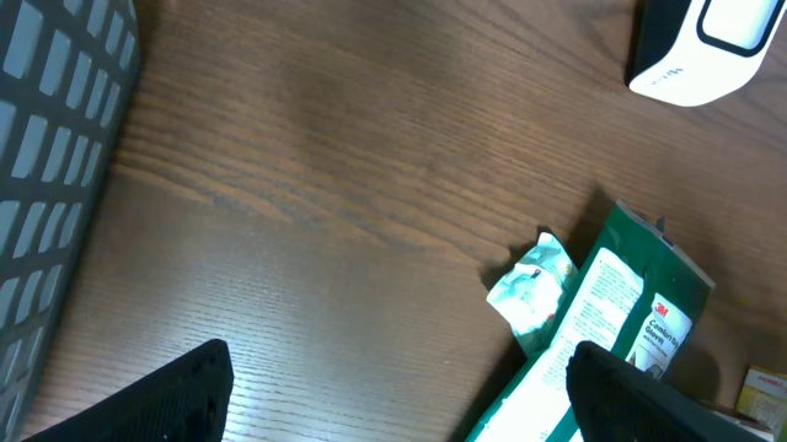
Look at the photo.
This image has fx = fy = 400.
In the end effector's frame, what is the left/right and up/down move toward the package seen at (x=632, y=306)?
It's 19.6 centimetres right and 13.4 centimetres down.

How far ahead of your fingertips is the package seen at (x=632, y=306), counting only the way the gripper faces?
Roughly 19.2 centimetres.

